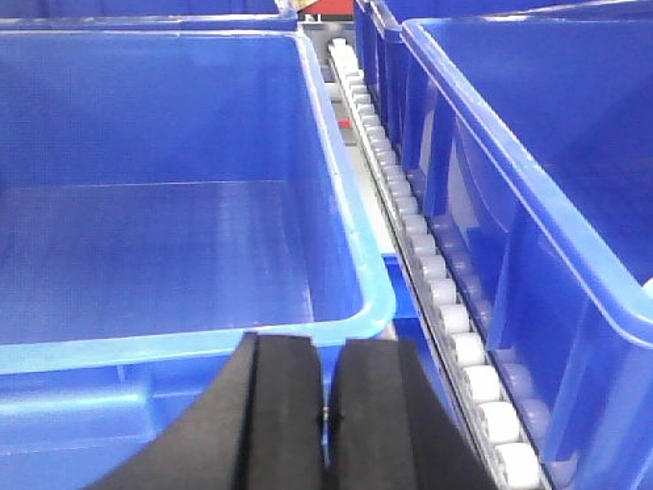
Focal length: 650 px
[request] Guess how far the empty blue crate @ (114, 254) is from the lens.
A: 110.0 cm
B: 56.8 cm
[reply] B
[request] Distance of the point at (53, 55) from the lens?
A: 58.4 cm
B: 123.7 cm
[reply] A
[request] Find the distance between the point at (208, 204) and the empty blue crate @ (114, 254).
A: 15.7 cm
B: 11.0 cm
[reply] B
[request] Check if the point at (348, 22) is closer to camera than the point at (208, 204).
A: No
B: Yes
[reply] A
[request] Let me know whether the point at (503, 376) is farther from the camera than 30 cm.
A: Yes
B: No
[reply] A
